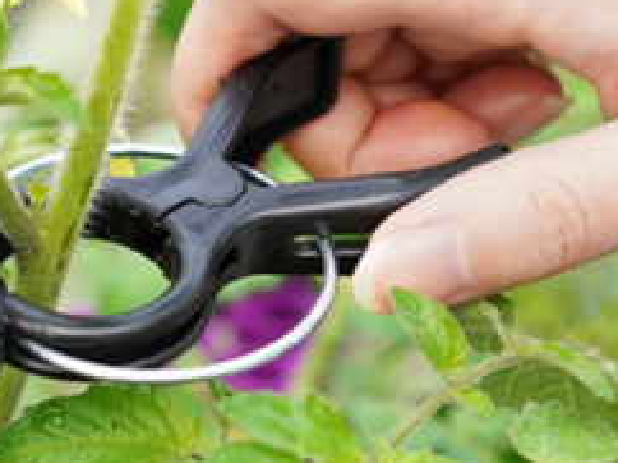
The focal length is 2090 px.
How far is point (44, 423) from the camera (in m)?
0.266
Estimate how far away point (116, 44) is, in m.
0.258
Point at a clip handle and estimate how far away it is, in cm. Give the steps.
Position in the image: (269, 101)
Endpoints: (197, 154), (338, 47)
Apparent span = sqrt((338 - 197)**2 + (154 - 47)**2) = 177 px
Real span ~ 2.6 cm
Distance from the camera = focal length * real span / apparent span = 2090 * 2.6 / 177 = 30.7 cm
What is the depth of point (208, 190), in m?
0.285
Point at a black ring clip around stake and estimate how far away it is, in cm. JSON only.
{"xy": [177, 236], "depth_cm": 27.6}
